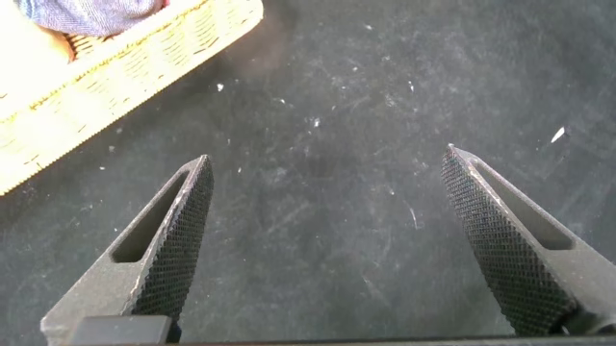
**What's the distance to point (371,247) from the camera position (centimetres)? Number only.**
24.5

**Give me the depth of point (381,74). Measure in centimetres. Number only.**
29.4

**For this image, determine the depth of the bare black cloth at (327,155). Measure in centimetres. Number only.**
26.5

